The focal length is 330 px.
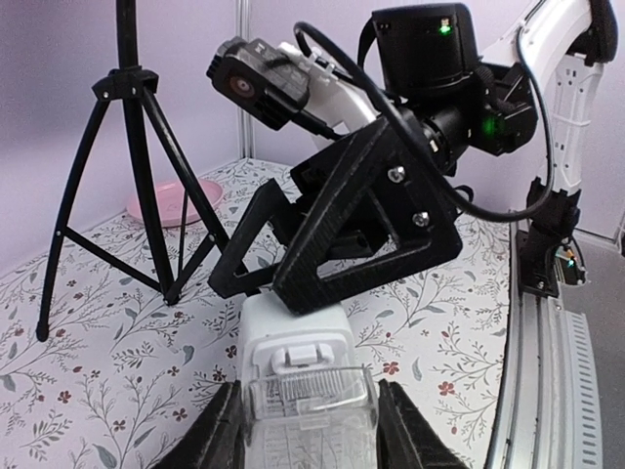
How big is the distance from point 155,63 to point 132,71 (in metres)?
0.472

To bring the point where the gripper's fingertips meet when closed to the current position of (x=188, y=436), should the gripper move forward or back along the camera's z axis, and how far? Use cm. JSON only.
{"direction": "back", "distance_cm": 3.1}

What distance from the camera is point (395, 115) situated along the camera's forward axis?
11.4cm

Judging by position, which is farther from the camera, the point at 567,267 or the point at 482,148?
the point at 567,267

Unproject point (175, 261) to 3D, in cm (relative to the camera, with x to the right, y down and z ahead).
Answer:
(-20.5, 4.8, 47.8)

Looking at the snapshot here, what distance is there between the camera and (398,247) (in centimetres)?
13.5

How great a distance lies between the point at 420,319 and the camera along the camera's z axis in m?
0.385

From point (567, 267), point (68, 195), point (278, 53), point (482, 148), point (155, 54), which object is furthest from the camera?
point (155, 54)

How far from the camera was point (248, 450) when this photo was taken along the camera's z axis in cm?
8.6

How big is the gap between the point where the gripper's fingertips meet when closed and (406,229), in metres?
0.076

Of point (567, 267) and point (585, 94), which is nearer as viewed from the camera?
point (585, 94)

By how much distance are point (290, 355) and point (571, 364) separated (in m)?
0.393

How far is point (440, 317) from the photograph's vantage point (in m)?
0.385

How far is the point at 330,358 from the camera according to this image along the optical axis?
105 mm

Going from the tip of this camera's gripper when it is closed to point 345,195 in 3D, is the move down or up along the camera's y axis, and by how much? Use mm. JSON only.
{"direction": "up", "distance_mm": 64}

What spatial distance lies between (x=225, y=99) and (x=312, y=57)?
2.499ft

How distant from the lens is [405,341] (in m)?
0.354

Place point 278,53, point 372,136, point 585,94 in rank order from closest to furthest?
point 372,136 < point 278,53 < point 585,94

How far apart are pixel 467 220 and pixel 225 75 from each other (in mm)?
590

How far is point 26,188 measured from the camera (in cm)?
44.1

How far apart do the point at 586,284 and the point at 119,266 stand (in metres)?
0.691

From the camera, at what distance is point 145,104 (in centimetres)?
25.1

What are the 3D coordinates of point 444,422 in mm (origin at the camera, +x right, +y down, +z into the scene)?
(126, 180, 258)

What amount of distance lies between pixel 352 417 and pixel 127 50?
12.51 inches

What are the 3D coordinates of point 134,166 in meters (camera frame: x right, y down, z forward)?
(-0.173, -0.063, 0.294)

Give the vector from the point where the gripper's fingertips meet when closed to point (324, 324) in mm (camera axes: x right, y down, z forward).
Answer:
(5, -19, 17)

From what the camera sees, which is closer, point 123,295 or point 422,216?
point 422,216
